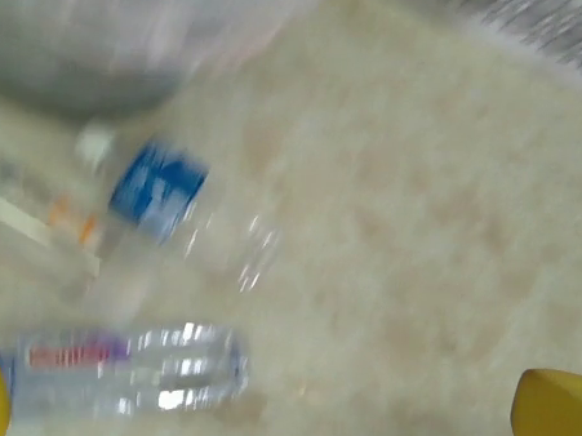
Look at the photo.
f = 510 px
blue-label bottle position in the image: (159, 194)
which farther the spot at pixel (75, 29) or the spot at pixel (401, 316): The spot at pixel (401, 316)
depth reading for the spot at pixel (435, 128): 54.2 cm
